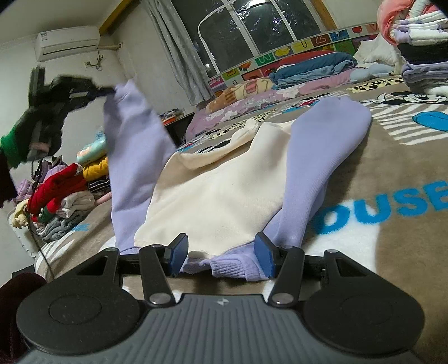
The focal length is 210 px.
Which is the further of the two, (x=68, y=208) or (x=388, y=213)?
(x=68, y=208)

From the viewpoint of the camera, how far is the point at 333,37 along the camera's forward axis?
1.116m

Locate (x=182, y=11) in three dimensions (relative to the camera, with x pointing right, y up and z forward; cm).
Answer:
(-39.0, 176.9, 149.5)

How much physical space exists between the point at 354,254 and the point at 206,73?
6.620ft

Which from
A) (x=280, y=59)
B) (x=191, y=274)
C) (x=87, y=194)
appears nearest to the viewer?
(x=191, y=274)

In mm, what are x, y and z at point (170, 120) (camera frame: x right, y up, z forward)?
(-463, 622, 1792)

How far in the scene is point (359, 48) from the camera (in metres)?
0.974

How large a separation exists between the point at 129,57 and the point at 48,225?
2.338m

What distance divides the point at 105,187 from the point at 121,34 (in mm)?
2409

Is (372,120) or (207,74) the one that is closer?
(372,120)

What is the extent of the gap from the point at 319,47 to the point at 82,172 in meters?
1.736

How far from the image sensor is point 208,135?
1.045 meters

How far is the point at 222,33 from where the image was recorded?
59.61 inches

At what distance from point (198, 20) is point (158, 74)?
745 mm

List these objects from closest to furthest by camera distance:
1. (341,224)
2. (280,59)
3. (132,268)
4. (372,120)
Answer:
(132,268), (341,224), (372,120), (280,59)

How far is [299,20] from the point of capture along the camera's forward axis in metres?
1.193

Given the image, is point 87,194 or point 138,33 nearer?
point 87,194

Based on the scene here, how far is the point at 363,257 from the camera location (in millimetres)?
85

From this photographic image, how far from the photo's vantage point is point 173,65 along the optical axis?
168.6 cm

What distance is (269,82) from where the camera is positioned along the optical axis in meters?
1.242

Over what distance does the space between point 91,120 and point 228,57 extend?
1457mm

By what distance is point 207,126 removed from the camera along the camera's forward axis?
1482mm

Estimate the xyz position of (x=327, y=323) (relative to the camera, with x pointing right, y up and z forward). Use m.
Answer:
(0.029, -0.036, 0.042)
